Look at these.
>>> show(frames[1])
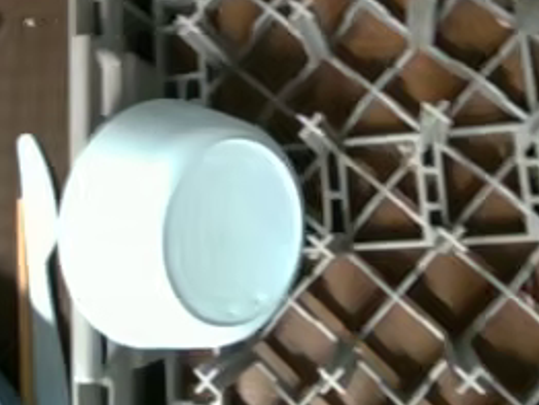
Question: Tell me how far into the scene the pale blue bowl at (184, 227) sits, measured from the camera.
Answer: 27 cm

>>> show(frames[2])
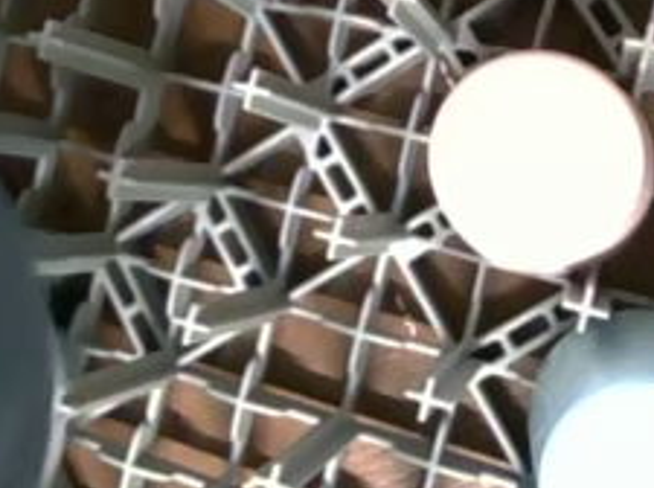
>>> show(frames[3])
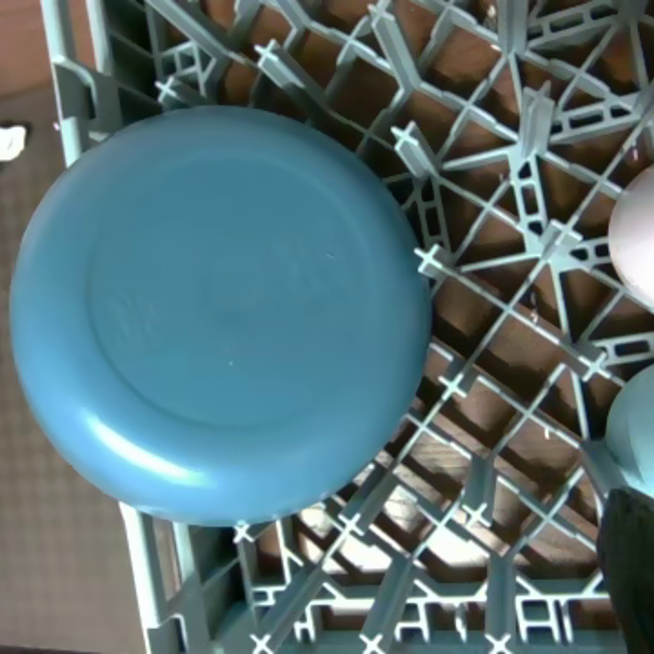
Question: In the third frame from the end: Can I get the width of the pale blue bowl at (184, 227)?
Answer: 11 cm

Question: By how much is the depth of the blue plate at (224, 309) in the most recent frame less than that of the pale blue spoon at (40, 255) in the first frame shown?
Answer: 16 cm

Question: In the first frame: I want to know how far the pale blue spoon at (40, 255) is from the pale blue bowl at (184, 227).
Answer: 17 cm

